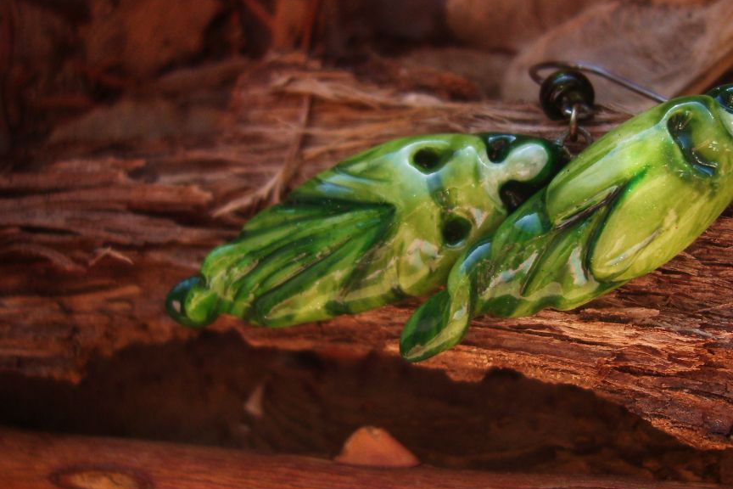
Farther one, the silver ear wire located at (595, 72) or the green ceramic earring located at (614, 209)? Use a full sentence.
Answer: Comparing the green ceramic earring located at (614, 209) and the silver ear wire located at (595, 72), the more distant object is the silver ear wire.
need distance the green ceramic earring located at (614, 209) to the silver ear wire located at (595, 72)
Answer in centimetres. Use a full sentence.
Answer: The estimated distance from the silver ear wire located at (595, 72) to the green ceramic earring located at (614, 209) is 2.7 centimetres.
